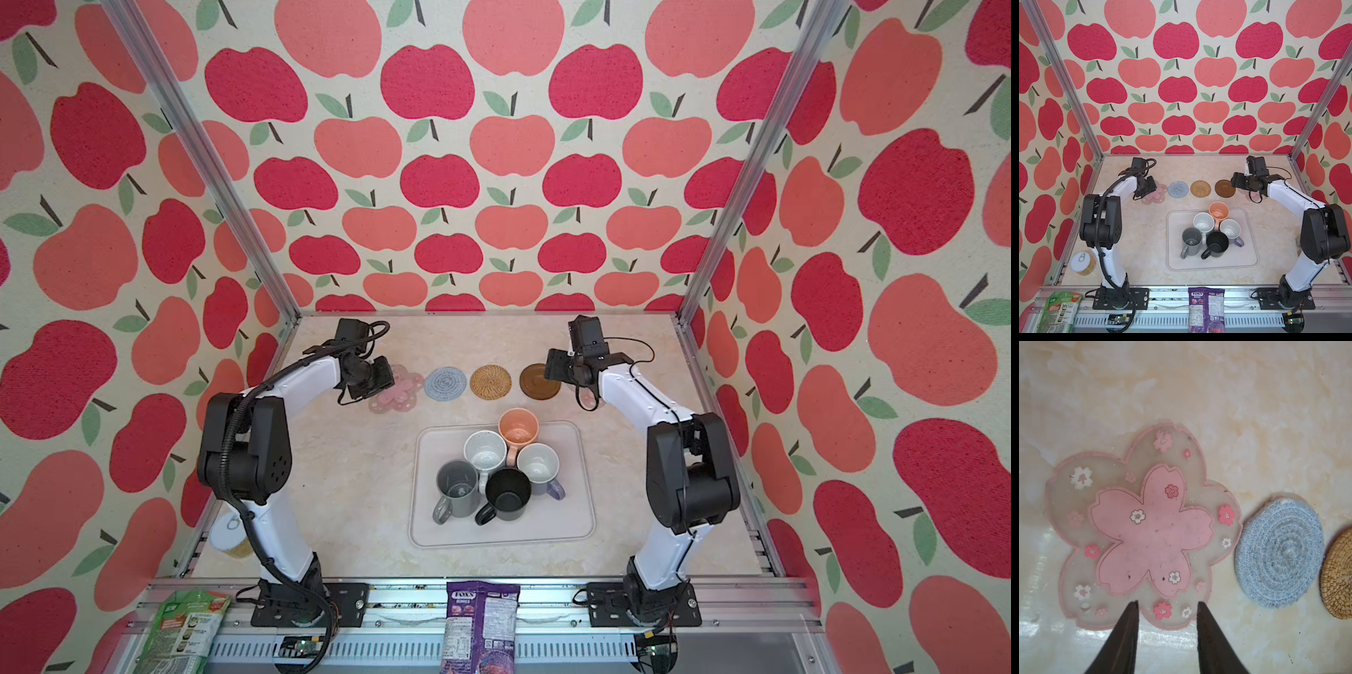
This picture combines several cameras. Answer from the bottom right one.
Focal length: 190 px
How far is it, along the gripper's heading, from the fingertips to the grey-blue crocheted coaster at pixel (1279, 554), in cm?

8 cm

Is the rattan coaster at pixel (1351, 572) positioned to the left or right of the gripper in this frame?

right

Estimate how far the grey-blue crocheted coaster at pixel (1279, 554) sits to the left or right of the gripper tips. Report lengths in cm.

right 11 cm

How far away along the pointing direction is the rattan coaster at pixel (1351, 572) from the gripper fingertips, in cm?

10 cm

